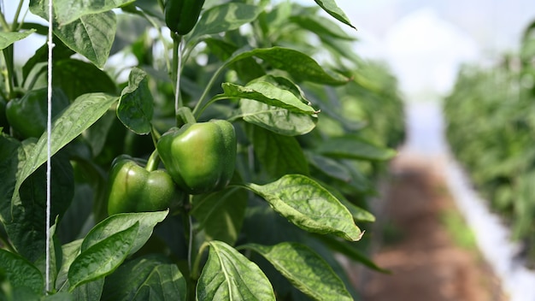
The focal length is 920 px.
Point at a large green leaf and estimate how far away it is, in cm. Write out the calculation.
Pixel: (65, 131)
Edge pixels: (11, 198), (105, 94)
Span in pixels = sqrt((105 - 11)^2 + (198 - 94)^2) = 140 px
Real span ≈ 14.0 cm
Depth = focal length * real span / span in pixels = 920 * 14.0 / 140 = 92.0 cm
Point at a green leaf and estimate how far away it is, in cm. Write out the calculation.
Pixel: (291, 64)
Edge pixels: (236, 51), (349, 79)
Span in pixels = sqrt((349 - 236)^2 + (79 - 51)^2) = 116 px
Real span ≈ 13.4 cm
Depth = focal length * real span / span in pixels = 920 * 13.4 / 116 = 106.3 cm
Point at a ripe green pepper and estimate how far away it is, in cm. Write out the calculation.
Pixel: (199, 155)
Edge pixels: (161, 160), (235, 150)
Span in pixels = sqrt((235 - 161)^2 + (160 - 150)^2) = 75 px
Real span ≈ 7.7 cm
Depth = focal length * real span / span in pixels = 920 * 7.7 / 75 = 94.5 cm
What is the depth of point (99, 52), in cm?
92.3
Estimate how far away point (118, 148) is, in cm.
123.2
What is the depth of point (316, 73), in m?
1.076
